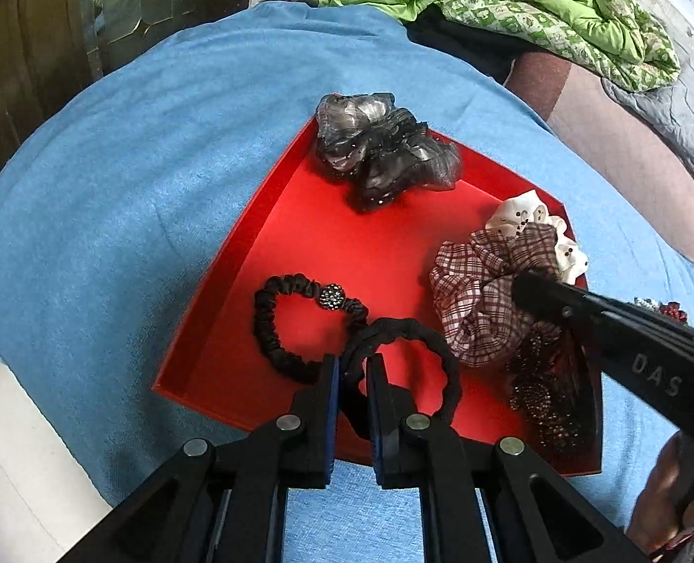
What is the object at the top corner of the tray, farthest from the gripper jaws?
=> A sheer dark grey scrunchie
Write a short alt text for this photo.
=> A black gripper reaches over a tray of assorted hair ties on a blue cloth.
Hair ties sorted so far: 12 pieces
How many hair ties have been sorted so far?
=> 12 pieces
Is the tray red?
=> Yes, it's red.
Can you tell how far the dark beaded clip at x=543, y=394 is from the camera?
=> 134 millimeters
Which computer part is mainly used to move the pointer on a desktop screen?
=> The mouse
